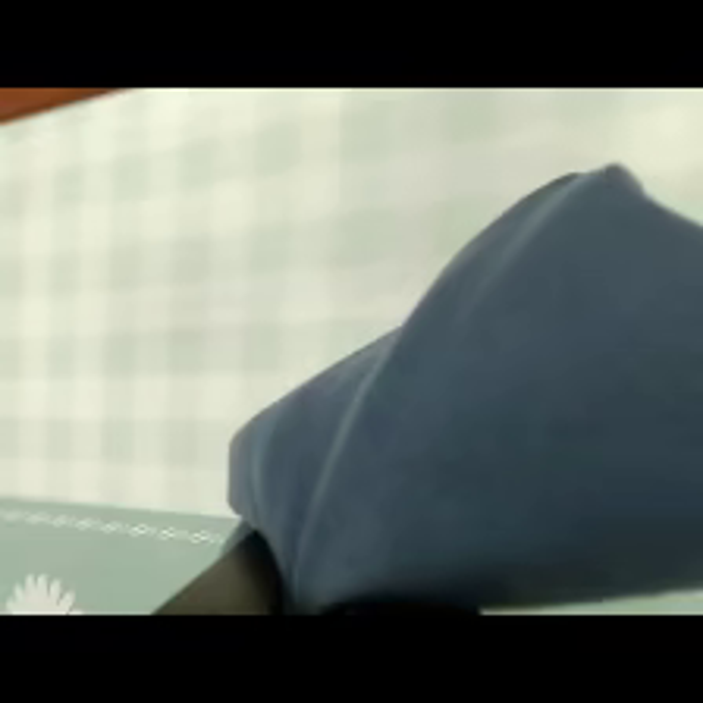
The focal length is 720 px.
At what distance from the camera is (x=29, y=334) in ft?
2.398

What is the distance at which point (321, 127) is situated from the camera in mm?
562

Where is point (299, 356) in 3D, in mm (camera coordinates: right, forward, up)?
(-4, 570, 27)

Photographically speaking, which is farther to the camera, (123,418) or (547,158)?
(123,418)

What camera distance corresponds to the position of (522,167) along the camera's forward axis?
19.08 inches

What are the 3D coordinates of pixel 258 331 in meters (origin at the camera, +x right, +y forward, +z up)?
(-0.038, 0.590, 0.049)

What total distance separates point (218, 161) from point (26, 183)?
0.244 m

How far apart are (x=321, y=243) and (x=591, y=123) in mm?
205

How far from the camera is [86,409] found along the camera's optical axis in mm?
689

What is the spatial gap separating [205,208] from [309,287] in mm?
127

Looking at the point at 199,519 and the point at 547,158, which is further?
the point at 199,519

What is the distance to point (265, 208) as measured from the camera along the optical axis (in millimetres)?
588

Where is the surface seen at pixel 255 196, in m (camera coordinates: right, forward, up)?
(-0.041, 0.593, 0.160)

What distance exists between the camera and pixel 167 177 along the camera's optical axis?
2.099 feet

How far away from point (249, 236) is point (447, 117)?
7.15 inches

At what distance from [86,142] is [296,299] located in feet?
0.947

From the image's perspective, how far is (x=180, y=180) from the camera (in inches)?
24.90

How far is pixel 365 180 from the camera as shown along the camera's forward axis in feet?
1.781

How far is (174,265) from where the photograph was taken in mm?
635

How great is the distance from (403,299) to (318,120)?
16.2cm

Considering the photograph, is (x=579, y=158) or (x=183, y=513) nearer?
(x=579, y=158)
